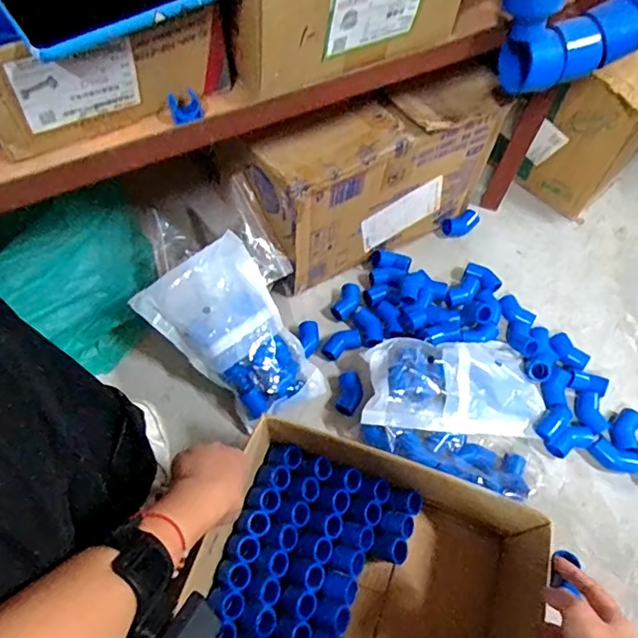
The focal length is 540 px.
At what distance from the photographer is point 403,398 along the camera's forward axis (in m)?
0.639

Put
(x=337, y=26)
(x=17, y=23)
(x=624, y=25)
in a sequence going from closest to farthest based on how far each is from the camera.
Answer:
(x=17, y=23) → (x=337, y=26) → (x=624, y=25)

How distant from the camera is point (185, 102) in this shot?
0.465m

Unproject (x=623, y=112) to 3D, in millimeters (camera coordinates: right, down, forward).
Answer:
(374, -253, 668)

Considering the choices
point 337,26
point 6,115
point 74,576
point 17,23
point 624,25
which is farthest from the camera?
point 624,25

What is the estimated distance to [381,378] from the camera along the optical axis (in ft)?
2.129

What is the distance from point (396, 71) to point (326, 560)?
503 millimetres

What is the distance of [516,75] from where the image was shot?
22.06 inches

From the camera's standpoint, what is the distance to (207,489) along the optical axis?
0.402 metres

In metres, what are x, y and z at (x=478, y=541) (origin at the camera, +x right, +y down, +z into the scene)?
(0.177, 0.247, 0.597)

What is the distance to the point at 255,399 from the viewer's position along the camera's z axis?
2.148 ft

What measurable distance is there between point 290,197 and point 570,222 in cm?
49.7

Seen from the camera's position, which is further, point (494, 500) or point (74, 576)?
point (494, 500)

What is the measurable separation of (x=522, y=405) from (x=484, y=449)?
0.078 metres

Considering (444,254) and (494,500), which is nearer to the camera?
(494,500)

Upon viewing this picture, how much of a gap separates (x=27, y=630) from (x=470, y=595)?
47.0 centimetres

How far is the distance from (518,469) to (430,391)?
5.36 inches

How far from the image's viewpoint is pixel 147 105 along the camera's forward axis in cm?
46.6

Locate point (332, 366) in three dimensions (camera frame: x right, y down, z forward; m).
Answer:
(0.018, 0.064, 0.721)

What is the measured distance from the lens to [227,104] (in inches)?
19.41

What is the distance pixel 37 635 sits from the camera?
9.80 inches

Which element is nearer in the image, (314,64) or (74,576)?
(74,576)

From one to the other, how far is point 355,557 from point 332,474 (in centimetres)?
8.9
